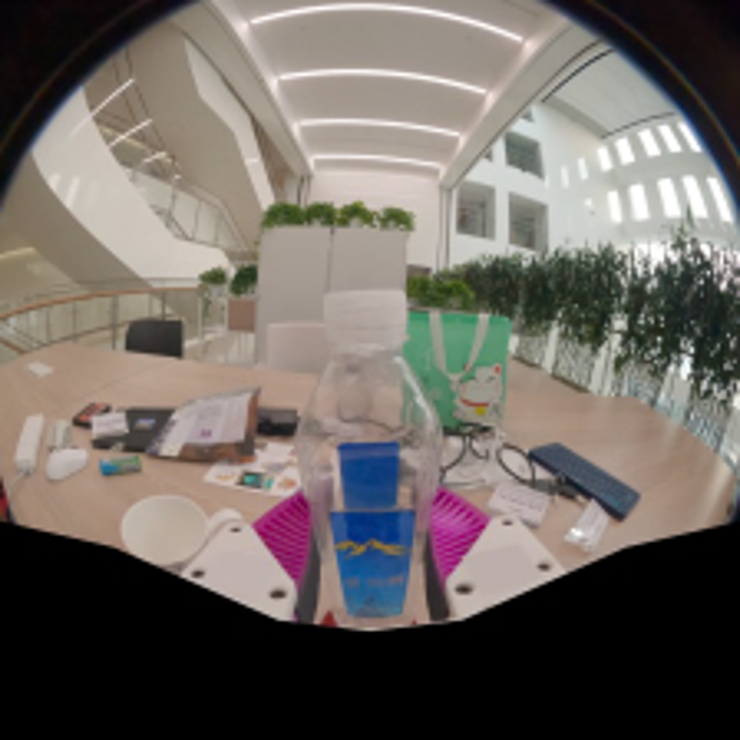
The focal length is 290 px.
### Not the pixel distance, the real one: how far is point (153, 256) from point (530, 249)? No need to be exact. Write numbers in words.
Three hundred four inches.

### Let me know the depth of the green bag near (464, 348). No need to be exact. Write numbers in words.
Twenty-three inches.

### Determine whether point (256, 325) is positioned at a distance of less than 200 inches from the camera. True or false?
True.

